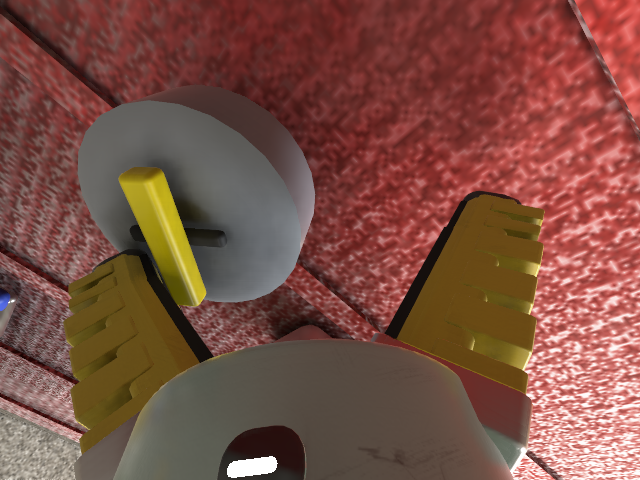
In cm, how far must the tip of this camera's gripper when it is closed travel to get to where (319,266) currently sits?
7.7

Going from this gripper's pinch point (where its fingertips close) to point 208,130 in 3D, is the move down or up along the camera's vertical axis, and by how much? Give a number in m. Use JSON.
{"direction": "up", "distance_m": 0.035}

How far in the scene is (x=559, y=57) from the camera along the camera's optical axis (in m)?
0.113

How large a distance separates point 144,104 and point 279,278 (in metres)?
0.068

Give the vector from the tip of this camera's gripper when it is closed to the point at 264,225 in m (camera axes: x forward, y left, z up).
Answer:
(-0.022, 0.012, 0.010)

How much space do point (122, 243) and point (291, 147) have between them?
7.2 cm

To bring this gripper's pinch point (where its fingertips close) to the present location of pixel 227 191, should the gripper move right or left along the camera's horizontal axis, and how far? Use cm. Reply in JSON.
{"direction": "left", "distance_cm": 2.3}

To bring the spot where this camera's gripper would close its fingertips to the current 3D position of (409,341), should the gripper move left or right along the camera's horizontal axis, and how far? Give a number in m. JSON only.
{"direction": "right", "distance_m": 0.024}

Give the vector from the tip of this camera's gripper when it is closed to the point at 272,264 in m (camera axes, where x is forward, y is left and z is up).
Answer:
(-0.012, 0.011, -0.004)

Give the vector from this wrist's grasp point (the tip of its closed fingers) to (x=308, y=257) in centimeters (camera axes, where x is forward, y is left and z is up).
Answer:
(7.3, 0.2, -0.6)

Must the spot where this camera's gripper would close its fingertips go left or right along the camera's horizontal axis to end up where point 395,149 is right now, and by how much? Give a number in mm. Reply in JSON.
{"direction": "right", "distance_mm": 41}

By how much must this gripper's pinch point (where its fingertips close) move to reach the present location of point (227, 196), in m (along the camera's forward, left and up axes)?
(-0.026, 0.023, 0.018)

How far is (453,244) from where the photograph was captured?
0.276 ft

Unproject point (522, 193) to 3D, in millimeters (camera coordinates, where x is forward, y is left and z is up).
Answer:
(145, -97, 22)

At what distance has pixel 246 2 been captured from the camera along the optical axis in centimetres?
11.9

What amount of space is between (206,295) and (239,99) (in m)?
0.075

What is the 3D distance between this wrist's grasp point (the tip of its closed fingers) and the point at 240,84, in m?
0.084

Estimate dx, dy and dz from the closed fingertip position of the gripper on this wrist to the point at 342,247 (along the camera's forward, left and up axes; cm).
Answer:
(6.4, -1.9, 0.0)

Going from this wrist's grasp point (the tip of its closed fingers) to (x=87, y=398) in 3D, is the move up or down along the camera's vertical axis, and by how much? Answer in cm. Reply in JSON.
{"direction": "down", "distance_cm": 2.8}

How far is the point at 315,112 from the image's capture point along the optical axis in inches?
5.48
